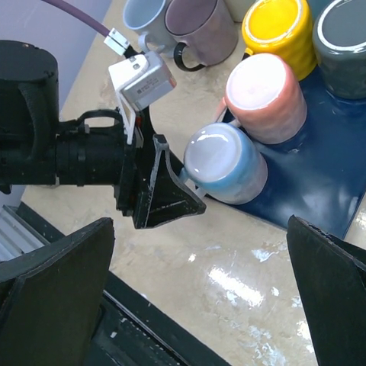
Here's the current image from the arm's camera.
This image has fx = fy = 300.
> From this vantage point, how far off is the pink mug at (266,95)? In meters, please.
About 0.33m from the camera.
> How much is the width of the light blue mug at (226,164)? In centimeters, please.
Probably around 11cm.
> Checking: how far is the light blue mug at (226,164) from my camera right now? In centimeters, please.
It's 34cm away.
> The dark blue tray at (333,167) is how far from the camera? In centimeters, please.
It's about 37cm away.
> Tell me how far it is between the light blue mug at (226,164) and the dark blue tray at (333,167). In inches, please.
Roughly 5in.
